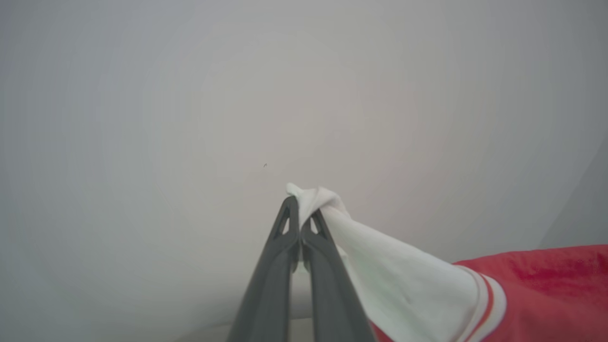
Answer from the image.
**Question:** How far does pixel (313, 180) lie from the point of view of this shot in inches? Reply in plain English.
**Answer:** Pixel (313, 180) sits about 17.0 inches away.

